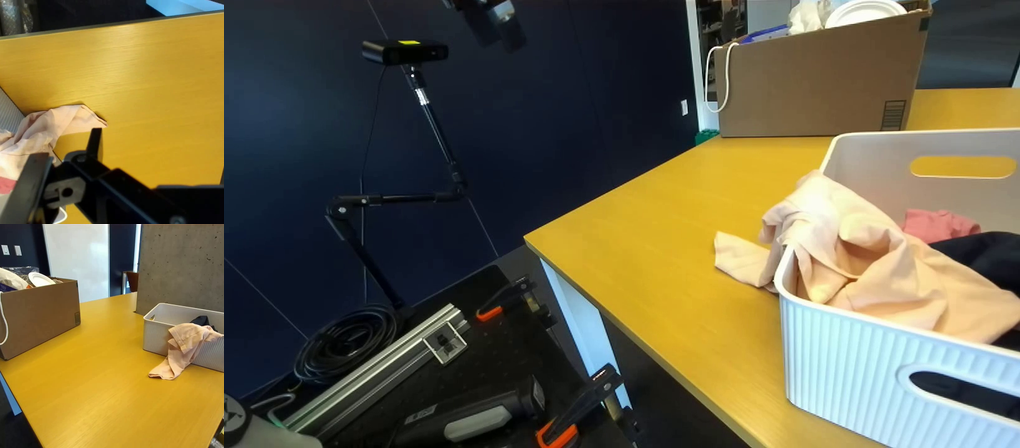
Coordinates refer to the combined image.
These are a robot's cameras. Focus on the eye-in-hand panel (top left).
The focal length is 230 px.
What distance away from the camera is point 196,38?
51.3cm

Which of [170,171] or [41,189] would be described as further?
[170,171]

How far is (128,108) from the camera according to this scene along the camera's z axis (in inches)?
23.34

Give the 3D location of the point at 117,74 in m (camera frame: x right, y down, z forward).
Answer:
(0.014, -0.088, 0.541)

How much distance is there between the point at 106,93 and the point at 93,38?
0.137m

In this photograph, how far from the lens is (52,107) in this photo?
0.567 meters

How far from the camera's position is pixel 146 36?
0.500 m

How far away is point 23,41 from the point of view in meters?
0.480

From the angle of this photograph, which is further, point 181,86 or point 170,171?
point 170,171

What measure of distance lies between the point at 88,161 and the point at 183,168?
0.694m

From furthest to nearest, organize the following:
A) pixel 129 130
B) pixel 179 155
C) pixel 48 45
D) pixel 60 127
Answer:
1. pixel 179 155
2. pixel 129 130
3. pixel 60 127
4. pixel 48 45

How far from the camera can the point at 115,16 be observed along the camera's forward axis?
112.4cm

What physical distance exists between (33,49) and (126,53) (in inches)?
7.83

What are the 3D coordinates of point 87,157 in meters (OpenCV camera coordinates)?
(-0.012, 0.023, 0.117)

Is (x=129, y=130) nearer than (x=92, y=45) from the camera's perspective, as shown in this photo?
No

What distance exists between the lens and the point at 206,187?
9.7 centimetres

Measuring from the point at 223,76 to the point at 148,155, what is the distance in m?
0.310

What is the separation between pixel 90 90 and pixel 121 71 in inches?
3.46

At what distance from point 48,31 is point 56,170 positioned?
0.442 metres

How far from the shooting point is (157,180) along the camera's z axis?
29.70 inches

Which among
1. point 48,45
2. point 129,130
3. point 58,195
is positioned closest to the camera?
point 58,195

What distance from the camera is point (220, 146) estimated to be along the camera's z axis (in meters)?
0.703

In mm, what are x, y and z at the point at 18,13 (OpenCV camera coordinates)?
(-326, -347, 824)
